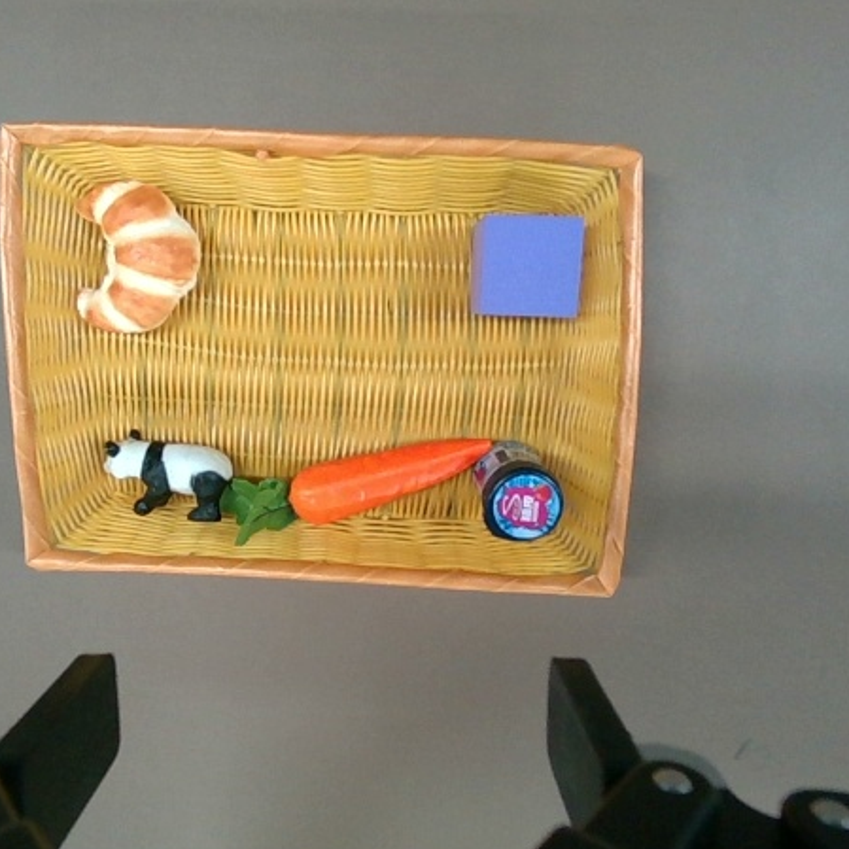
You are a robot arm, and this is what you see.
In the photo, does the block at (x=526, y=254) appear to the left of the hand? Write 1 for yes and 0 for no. 0
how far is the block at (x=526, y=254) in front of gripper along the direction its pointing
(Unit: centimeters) Looks like 29.4 cm.
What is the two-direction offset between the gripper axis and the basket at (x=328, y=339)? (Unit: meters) It's 0.026 m to the left and 0.090 m up.
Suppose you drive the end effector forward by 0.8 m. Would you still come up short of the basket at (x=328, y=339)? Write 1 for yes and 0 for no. 0
